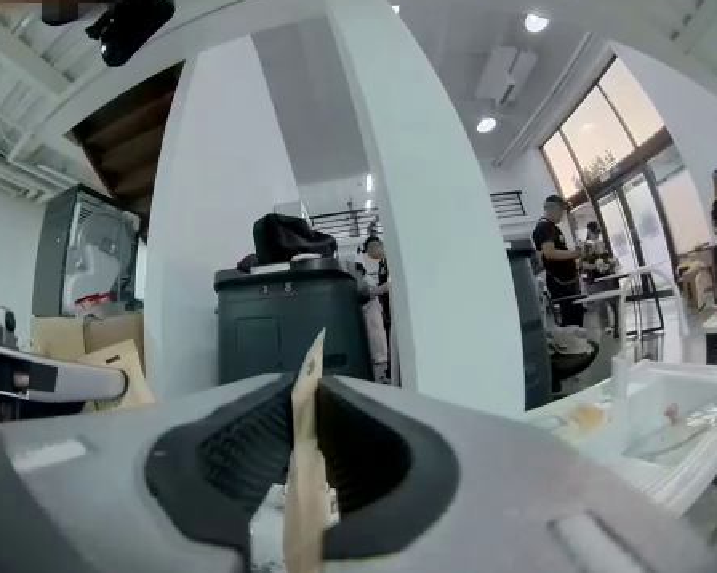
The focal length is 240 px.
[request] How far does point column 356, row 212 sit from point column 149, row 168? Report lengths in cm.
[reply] 560.2cm
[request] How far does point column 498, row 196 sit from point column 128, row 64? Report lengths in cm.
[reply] 792.6cm
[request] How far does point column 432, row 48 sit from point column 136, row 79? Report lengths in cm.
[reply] 507.9cm
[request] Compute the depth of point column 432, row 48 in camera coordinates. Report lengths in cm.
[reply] 339.7cm
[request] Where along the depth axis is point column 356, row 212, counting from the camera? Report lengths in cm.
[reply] 667.3cm
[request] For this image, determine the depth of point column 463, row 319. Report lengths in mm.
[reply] 441mm
